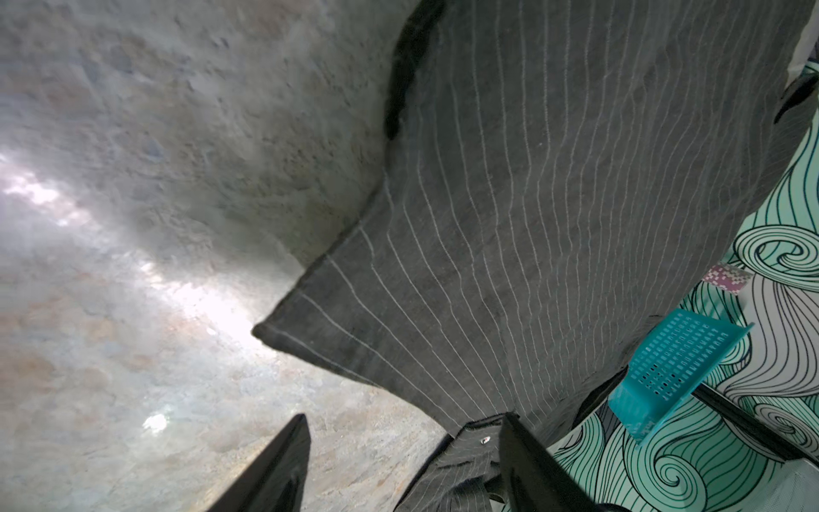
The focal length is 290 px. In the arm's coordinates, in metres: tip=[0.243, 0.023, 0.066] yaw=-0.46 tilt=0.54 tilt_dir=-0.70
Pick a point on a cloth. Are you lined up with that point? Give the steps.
Cloth: pixel (590, 148)
Spot straight below the gripper: (357, 349)
Error right in the picture ≈ 0.156 m
Error up in the picture ≈ 0.055 m
Picture right, in the arm's axes = (cos(yaw), sin(yaw)) = (cos(-0.46), sin(-0.46)) = (0.896, -0.444)
Picture up, in the arm's axes = (-sin(yaw), cos(yaw)) = (0.444, 0.896)
Move = error right × picture right + error up × picture up = 0.156 × (0.896, -0.444) + 0.055 × (0.444, 0.896) = (0.164, -0.020) m
New position = tip + move = (0.243, 0.023) + (0.164, -0.020) = (0.407, 0.003) m
Length of the move = √(0.164² + (-0.020)²) = 0.165 m
Lined up (within 0.02 m)? 0.165 ≥ 0.02, so no
